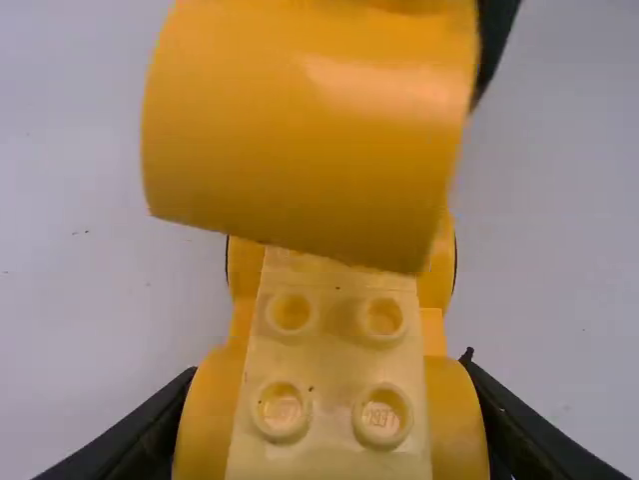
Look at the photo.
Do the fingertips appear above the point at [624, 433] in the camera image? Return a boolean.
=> True
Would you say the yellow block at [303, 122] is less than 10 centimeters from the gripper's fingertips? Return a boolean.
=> True
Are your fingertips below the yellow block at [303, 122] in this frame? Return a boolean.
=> True
